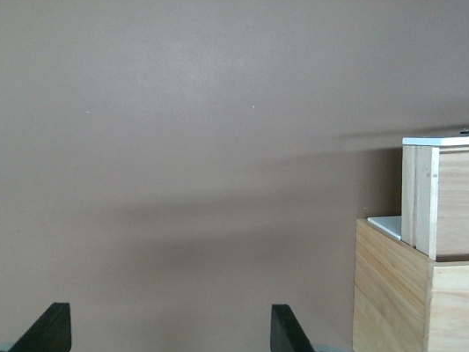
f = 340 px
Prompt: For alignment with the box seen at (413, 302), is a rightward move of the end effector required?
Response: yes

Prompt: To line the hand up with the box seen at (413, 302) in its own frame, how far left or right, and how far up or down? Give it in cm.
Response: right by 29.0 cm, down by 11.4 cm

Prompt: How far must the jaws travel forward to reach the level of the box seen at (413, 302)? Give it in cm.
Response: around 25.8 cm

